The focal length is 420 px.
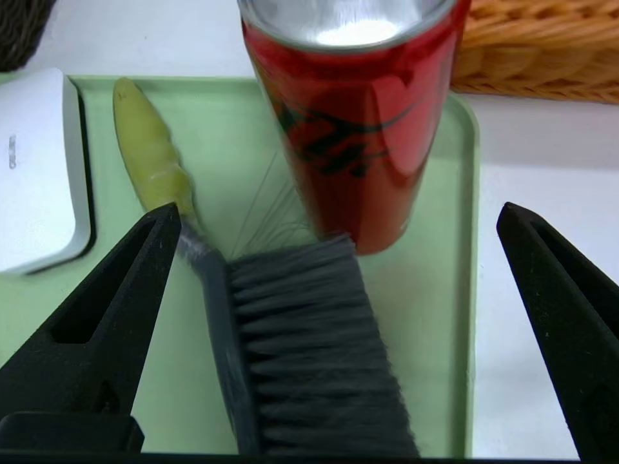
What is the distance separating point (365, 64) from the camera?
0.09 metres

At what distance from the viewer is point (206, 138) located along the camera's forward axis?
0.901 ft

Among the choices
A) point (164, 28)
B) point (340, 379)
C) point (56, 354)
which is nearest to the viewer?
point (56, 354)

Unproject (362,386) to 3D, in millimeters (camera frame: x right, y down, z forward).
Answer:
(20, 58, 157)

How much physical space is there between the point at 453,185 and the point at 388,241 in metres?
0.06

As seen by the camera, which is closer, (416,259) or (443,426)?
(443,426)

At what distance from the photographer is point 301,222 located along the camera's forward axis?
238 mm

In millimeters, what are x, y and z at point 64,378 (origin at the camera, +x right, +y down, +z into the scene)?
(-41, 25, 69)

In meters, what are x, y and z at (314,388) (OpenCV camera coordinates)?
(0.002, 0.060, 0.161)

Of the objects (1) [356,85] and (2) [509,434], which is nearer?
(1) [356,85]

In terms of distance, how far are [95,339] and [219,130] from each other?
8.59 inches

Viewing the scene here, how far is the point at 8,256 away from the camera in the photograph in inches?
9.00

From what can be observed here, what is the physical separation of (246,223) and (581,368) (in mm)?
184

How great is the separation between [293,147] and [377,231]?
72 mm

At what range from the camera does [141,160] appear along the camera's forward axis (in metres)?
0.23

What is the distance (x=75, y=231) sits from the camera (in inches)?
9.06

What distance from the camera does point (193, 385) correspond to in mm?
214

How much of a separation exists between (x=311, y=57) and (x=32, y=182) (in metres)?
0.21

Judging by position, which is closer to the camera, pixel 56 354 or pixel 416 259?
pixel 56 354

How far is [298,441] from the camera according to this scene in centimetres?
15.4

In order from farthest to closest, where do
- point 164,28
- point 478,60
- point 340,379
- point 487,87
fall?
point 164,28, point 487,87, point 478,60, point 340,379

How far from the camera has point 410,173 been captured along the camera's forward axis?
0.15 metres

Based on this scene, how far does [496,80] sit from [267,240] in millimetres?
158
